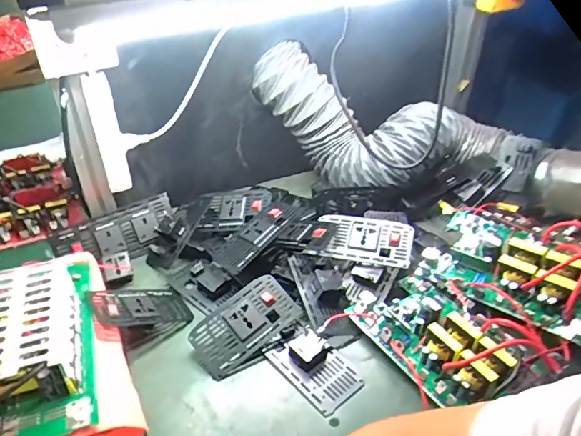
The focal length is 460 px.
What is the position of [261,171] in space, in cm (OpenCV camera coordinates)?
(-5.5, -8.9, 88.4)

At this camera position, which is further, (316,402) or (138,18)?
(138,18)

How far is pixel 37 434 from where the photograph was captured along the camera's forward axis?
17.07 inches

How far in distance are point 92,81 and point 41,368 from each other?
14.54 inches

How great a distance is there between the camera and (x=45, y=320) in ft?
1.561

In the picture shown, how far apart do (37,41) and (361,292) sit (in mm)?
492

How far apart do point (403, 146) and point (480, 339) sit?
0.315 meters

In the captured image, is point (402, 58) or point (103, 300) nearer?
point (103, 300)

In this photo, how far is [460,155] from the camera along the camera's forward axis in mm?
796

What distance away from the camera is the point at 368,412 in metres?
0.517

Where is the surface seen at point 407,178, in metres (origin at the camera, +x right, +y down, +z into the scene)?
(0.187, -0.064, 0.760)

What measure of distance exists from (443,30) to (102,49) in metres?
0.405

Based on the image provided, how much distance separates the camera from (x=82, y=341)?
51.1 centimetres

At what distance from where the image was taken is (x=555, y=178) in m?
0.737

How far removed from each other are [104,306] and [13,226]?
1.014ft

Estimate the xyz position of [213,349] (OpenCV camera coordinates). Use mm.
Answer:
(-95, 163, 567)

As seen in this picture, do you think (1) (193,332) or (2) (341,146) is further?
(2) (341,146)

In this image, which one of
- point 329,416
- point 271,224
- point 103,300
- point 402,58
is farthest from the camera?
point 402,58

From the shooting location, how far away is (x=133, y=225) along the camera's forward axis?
0.718m

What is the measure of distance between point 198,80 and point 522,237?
50.0 centimetres

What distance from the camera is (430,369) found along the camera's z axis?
0.545 m

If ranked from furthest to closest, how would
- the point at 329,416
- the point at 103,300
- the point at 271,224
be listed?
1. the point at 271,224
2. the point at 103,300
3. the point at 329,416

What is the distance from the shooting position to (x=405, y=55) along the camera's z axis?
2.343 ft
